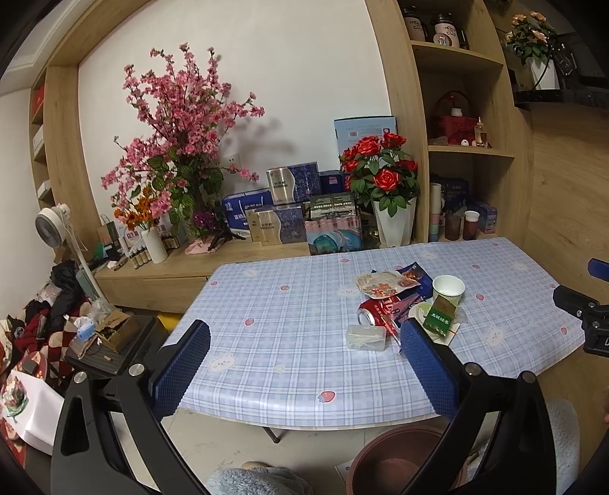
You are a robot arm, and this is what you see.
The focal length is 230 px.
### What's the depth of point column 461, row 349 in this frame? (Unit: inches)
Point column 461, row 349 sits about 15 inches away.

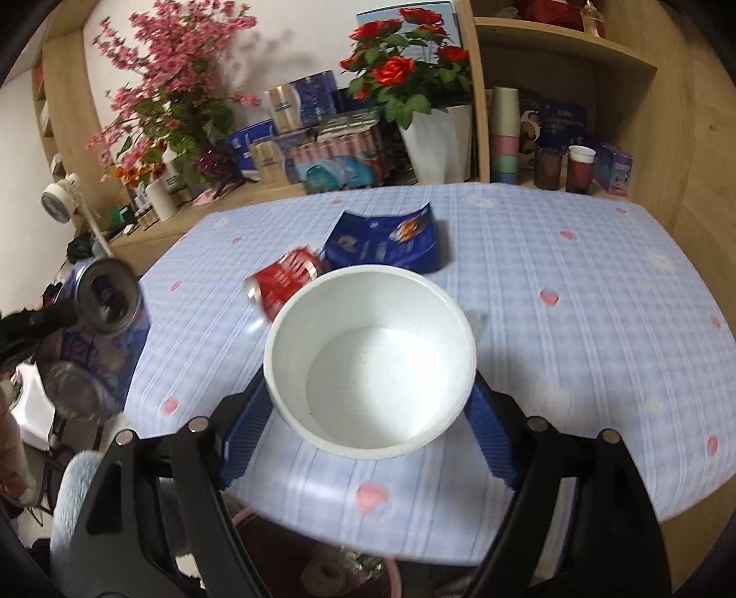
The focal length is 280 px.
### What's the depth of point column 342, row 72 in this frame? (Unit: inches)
Point column 342, row 72 sits about 27 inches away.

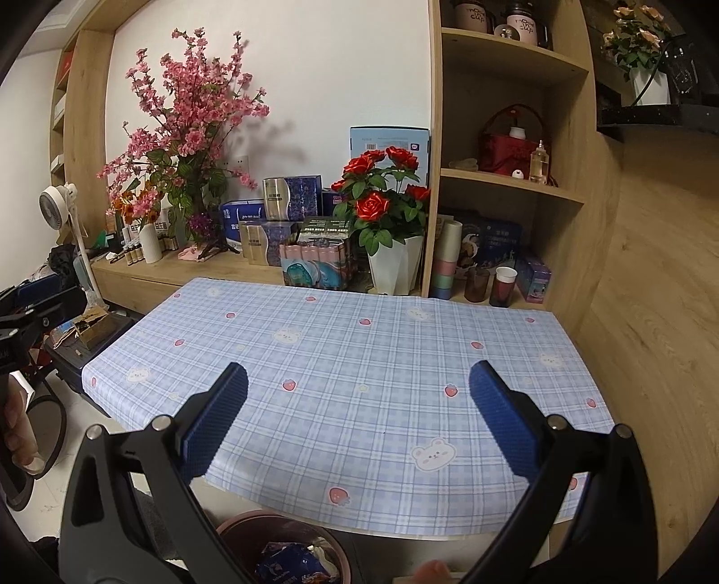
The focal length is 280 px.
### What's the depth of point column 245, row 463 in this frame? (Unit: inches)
Point column 245, row 463 sits about 13 inches away.

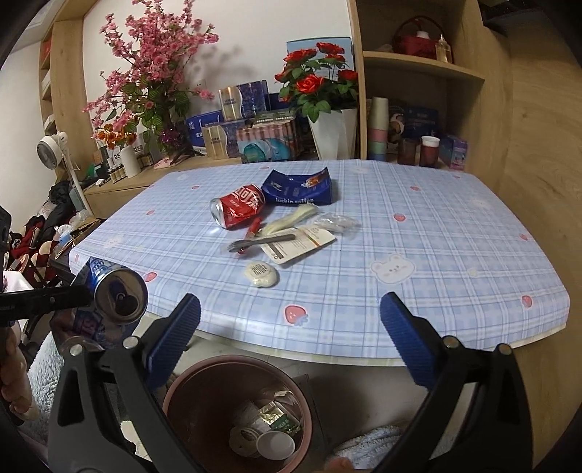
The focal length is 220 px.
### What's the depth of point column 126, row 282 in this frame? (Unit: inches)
Point column 126, row 282 sits about 6 inches away.

